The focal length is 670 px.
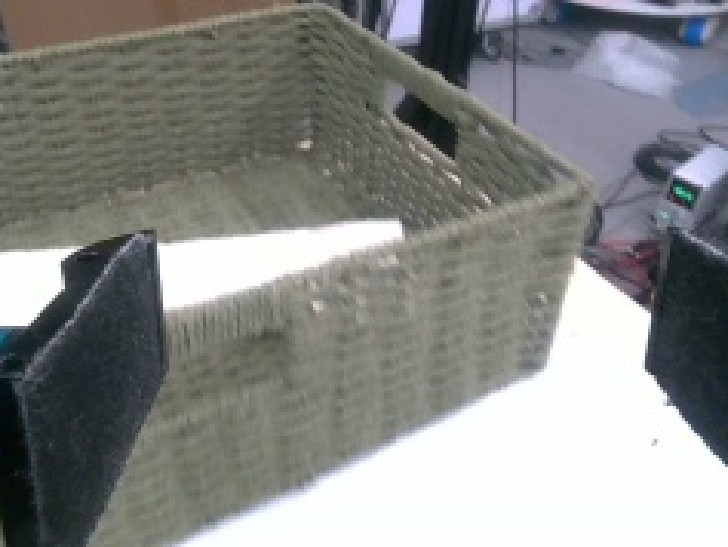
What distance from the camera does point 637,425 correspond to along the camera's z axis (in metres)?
0.348

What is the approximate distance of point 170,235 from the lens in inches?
17.15

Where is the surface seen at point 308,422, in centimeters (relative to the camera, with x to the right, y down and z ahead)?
(-2.4, 6.3, 28.7)

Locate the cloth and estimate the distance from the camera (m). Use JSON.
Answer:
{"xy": [195, 259], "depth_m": 0.391}

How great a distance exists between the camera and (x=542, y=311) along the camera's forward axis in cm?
33.5

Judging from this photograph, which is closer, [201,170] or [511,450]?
[511,450]

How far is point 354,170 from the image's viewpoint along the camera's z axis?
18.93 inches

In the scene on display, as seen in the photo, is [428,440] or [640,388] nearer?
[428,440]

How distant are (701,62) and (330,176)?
2406 mm

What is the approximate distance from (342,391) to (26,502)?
224 mm

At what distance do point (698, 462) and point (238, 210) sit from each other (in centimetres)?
31.0

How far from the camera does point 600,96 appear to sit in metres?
2.181

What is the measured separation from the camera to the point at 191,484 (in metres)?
0.269

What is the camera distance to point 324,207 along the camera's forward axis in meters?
0.462

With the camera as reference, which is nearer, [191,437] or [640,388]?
[191,437]

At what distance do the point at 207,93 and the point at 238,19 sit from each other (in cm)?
5.4

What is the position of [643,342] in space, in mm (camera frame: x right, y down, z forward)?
(161, 40, 393)

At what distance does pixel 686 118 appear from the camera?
6.864 feet
